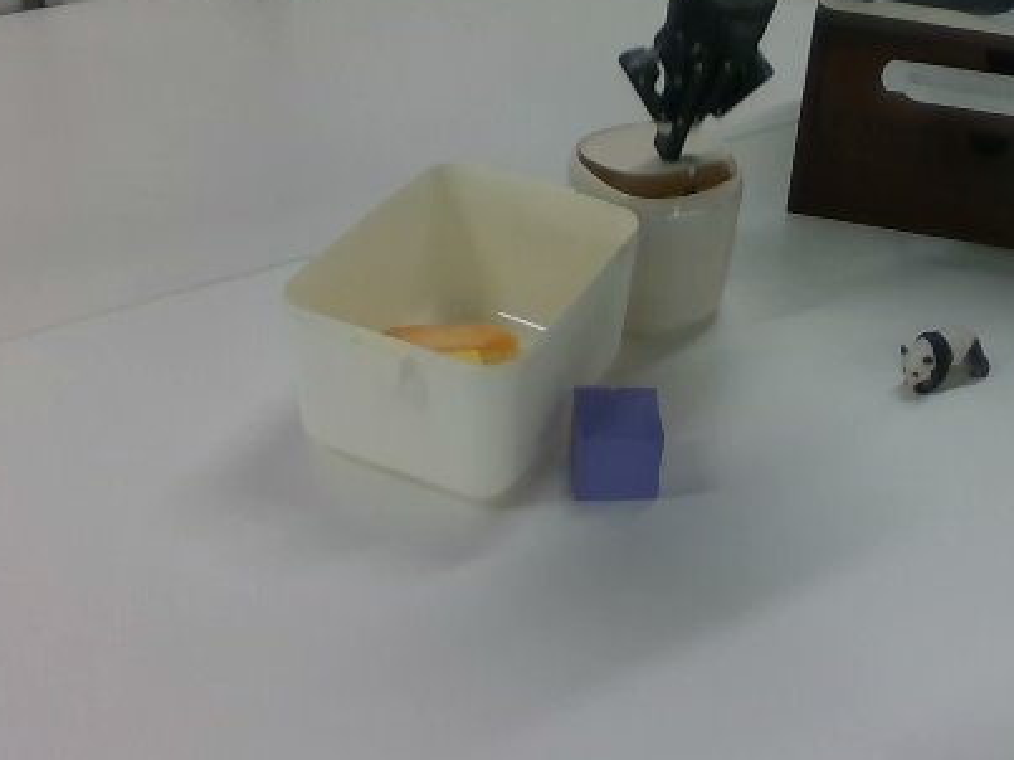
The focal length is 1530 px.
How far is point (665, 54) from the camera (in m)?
1.114
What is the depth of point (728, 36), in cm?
108.9
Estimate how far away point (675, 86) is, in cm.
115.4
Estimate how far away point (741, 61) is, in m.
1.152
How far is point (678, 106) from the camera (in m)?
1.159
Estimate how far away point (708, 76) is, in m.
1.149
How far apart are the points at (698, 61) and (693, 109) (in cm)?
5.9
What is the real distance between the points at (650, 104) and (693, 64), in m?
0.048
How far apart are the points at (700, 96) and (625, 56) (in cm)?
7.2
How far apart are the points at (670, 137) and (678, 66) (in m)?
0.076
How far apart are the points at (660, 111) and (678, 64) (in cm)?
4.5
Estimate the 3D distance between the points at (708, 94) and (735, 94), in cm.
3.0
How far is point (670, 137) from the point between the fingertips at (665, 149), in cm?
2.3
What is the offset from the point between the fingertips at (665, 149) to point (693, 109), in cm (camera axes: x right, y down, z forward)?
2.2, -2.7, -3.8
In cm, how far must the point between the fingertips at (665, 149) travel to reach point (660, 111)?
5.9
